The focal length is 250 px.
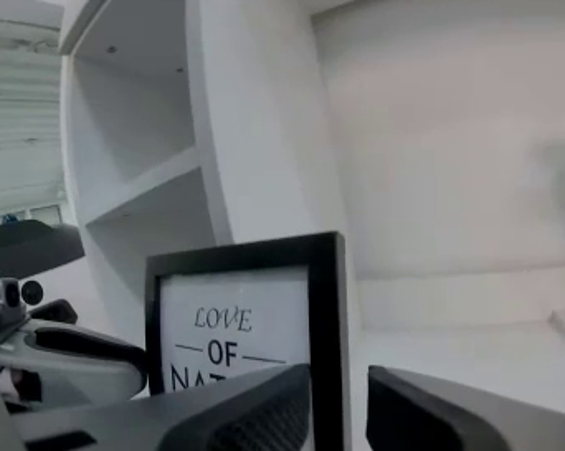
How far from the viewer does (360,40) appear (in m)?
0.32

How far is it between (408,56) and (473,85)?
9.8 cm

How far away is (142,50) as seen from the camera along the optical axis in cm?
33.5

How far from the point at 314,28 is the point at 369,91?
143 millimetres

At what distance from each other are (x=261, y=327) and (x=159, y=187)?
0.485 feet

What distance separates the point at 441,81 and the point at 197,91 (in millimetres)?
309

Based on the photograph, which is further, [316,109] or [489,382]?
[316,109]

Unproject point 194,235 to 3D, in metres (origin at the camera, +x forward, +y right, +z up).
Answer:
(0.445, -0.156, -0.016)

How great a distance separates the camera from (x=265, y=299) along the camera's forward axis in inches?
5.02

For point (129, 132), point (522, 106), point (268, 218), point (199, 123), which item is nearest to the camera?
point (199, 123)

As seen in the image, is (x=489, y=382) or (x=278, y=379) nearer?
(x=278, y=379)

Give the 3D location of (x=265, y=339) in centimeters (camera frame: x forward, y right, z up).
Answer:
(12.3, -1.1, -5.8)

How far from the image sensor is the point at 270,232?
7.69 inches

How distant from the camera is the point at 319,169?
29.6cm

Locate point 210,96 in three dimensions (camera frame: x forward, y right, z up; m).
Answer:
(0.157, -0.048, 0.083)

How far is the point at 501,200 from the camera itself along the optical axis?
0.25m

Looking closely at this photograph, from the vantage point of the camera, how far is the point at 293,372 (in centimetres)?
10.0

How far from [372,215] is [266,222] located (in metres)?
0.22

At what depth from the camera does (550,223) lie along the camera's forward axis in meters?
0.22

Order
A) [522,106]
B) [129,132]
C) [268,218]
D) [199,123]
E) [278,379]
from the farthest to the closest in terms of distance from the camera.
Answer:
1. [129,132]
2. [522,106]
3. [268,218]
4. [199,123]
5. [278,379]

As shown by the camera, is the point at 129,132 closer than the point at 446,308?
No

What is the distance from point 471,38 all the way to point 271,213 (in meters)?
0.36

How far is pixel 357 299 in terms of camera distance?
0.36 meters
